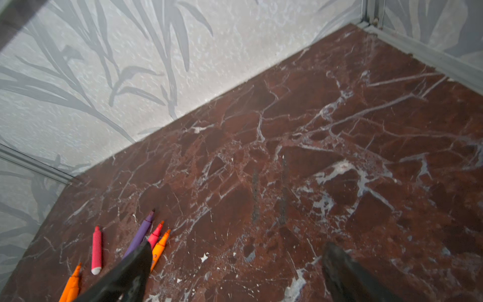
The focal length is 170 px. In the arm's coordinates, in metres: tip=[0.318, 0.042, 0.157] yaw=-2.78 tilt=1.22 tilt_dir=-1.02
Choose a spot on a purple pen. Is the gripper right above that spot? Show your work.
Purple pen: at (141, 235)
Where the gripper would land: (294, 279)
Gap right in the image ≈ -0.277 m
Gap up in the image ≈ 0.081 m
Image right, in the arm's axes = (cos(yaw), sin(yaw)) = (cos(-2.78), sin(-2.78)) = (-0.935, -0.354)
Image up, in the arm's axes = (-sin(yaw), cos(yaw)) = (0.354, -0.935)
Move = gap right * image right + gap up * image up = -0.277 * (-0.935, -0.354) + 0.081 * (0.354, -0.935) = (0.288, 0.022) m
Target = tip + move = (0.318, 0.042) + (0.288, 0.022) = (0.606, 0.064) m
Distance to move = sqrt(0.288^2 + 0.022^2) = 0.289 m
Lined up (within 0.02 m)? 0.289 >= 0.02, so no
